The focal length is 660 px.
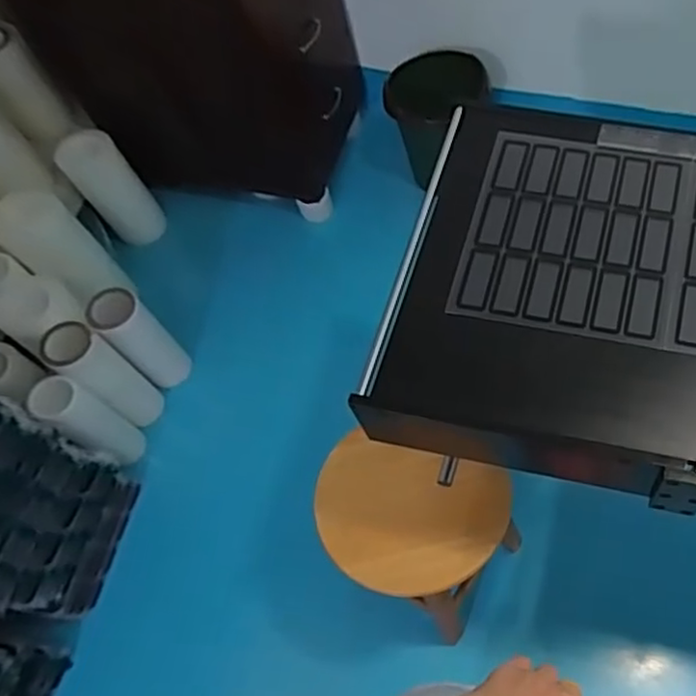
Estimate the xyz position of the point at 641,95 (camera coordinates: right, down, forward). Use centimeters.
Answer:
(87.0, -72.6, 189.0)

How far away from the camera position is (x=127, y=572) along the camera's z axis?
1.562 metres

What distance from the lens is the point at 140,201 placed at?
6.490 feet

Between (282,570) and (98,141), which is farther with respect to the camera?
(98,141)

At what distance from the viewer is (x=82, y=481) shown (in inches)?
57.18

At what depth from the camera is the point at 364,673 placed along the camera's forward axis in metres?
1.392

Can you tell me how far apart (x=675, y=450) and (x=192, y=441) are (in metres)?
1.266

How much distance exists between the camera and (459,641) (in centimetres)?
127.6

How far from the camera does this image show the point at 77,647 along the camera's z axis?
149.6cm

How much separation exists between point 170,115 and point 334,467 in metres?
1.233

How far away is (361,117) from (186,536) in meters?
1.293

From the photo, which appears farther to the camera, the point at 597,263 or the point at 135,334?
the point at 135,334

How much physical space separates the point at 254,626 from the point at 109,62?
1.359 metres

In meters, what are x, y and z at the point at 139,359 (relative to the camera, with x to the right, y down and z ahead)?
(-0.439, 0.048, 1.675)

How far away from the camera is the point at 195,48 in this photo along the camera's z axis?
1.761 metres

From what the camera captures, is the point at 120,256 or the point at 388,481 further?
the point at 120,256

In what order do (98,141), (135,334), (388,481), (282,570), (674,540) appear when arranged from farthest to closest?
(98,141)
(135,334)
(282,570)
(674,540)
(388,481)

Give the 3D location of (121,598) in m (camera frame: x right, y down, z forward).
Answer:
(-0.464, 0.559, 1.525)

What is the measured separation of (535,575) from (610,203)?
0.829m

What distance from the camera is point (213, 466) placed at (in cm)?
160.1

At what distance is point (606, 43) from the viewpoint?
1.898m

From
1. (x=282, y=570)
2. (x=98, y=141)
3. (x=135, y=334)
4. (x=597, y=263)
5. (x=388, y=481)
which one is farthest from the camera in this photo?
(x=98, y=141)

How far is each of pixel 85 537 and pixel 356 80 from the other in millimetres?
1396
